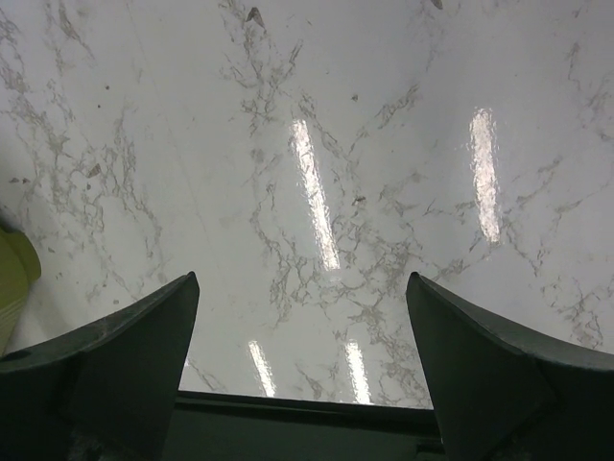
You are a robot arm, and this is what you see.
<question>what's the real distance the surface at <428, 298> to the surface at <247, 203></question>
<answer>24.9 cm</answer>
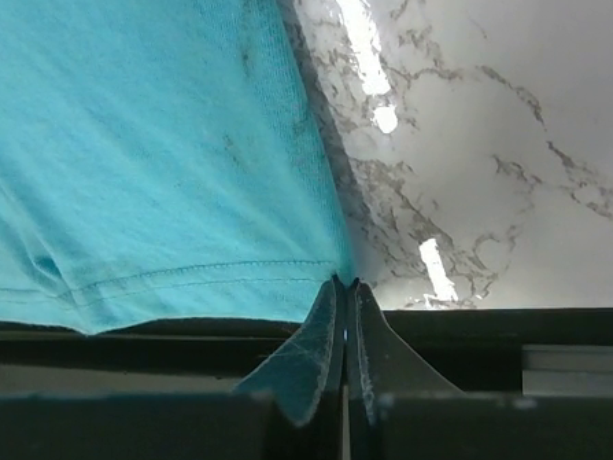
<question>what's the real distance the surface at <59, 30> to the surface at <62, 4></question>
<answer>0.7 cm</answer>
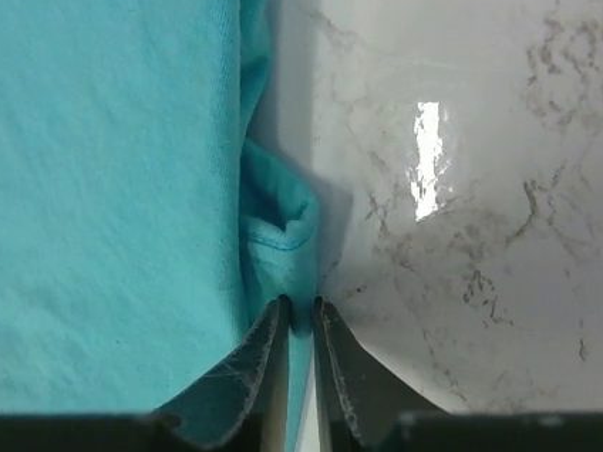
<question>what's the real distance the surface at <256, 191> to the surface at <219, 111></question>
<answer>2.6 cm</answer>
